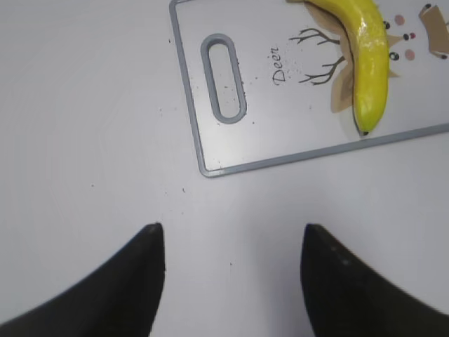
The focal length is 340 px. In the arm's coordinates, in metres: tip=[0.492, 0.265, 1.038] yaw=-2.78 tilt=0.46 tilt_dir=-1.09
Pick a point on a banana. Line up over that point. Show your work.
Banana: at (360, 17)
Where the gripper would land: (241, 210)
Error right in the image ≈ 0.123 m
Error up in the image ≈ 0.205 m
Image right, in the arm's axes = (cos(yaw), sin(yaw)) = (cos(-2.78), sin(-2.78)) = (-0.935, -0.354)
Image up, in the arm's axes = (-sin(yaw), cos(yaw)) = (0.354, -0.935)
Move = error right × image right + error up × image up = 0.123 × (-0.935, -0.354) + 0.205 × (0.354, -0.935) = (-0.042, -0.235) m
Goal = tip + move = (0.492, 0.265) + (-0.042, -0.235) = (0.450, 0.030) m
Length of the move = √((-0.042)² + (-0.235)²) = 0.239 m
Lined up before moving (within 0.02 m)? 0.239 ≥ 0.02, so no
